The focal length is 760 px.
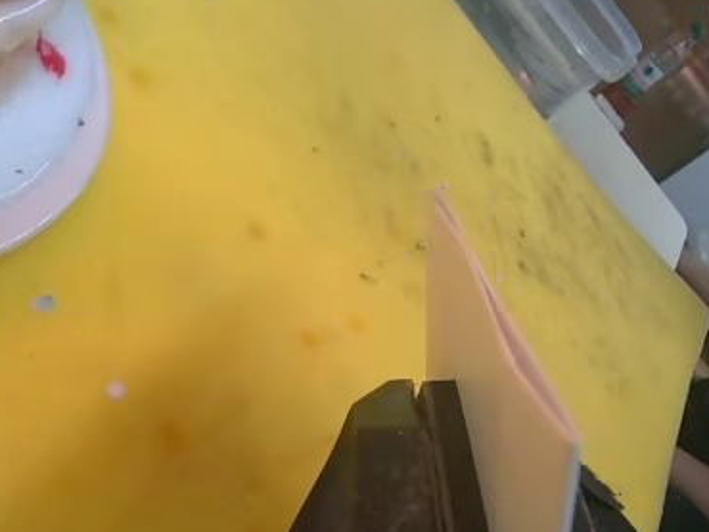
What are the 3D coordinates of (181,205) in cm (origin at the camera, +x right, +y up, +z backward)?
(-3.6, 1.2, -15.9)

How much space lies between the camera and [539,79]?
0.432 m

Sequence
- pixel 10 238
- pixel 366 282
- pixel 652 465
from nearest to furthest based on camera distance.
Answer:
pixel 10 238
pixel 366 282
pixel 652 465

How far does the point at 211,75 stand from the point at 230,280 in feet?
0.215

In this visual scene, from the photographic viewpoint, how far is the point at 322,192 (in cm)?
20.2

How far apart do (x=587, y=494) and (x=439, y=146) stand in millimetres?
218

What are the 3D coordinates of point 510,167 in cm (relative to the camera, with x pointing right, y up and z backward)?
(6.5, 4.1, -31.5)

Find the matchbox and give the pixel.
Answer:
(501, 439)

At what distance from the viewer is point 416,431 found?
73mm

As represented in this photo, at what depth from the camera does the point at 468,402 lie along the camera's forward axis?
0.239ft

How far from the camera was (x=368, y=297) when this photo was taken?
190 mm

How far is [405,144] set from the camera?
25.5 centimetres

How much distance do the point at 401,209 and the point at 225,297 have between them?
88 millimetres

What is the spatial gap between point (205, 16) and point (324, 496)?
0.565 ft

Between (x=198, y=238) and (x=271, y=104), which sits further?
(x=271, y=104)

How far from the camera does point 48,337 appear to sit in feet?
0.392

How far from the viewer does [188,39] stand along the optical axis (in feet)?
0.649

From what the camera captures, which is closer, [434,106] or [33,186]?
[33,186]
